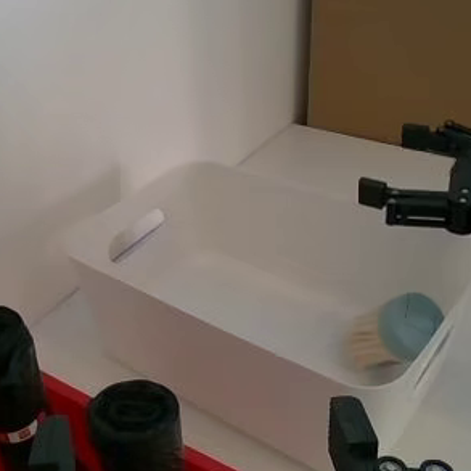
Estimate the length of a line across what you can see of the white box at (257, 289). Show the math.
Real size: about 22.0 cm
Edge pixels: (211, 412), (297, 185)
Apparent size = sqrt((297 - 211)^2 + (412 - 185)^2) = 243 px
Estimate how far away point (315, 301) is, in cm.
62.0
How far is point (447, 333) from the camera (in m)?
0.470
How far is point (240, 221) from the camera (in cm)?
64.8
